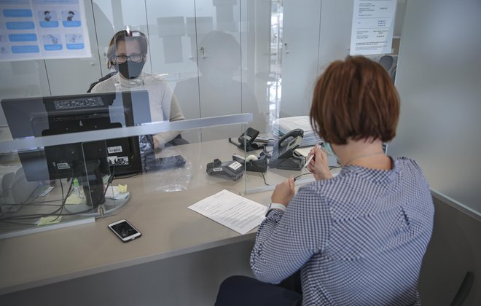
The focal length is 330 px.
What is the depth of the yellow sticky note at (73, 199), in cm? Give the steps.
Edges: (66, 200), (83, 200)
Physical size across the line of sight ≈ 7.1 cm
Size in pixels = 83 − 66 = 17 px
Distance from the camera = focal length × physical size ÷ size in pixels = 330 × 7.1 ÷ 17 = 137.8 cm
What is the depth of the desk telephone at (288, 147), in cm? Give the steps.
Edges: (293, 129), (293, 170)
Physical size across the line of sight ≈ 22.3 cm
Size in pixels = 170 − 129 = 41 px
Distance from the camera = focal length × physical size ÷ size in pixels = 330 × 22.3 ÷ 41 = 179.5 cm
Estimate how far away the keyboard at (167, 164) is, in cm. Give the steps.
Edges: (143, 165), (186, 160)
Physical size across the line of sight ≈ 22.0 cm
Size in pixels = √((186 − 143)² + (165 − 160)²) = 43 px
Distance from the camera = focal length × physical size ÷ size in pixels = 330 × 22.0 ÷ 43 = 168.8 cm
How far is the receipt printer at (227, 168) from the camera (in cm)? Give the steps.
Edges: (206, 164), (243, 172)
Physical size across the line of sight ≈ 18.9 cm
Size in pixels = √((243 − 206)² + (172 − 164)²) = 38 px
Distance from the camera = focal length × physical size ÷ size in pixels = 330 × 18.9 ÷ 38 = 164.1 cm
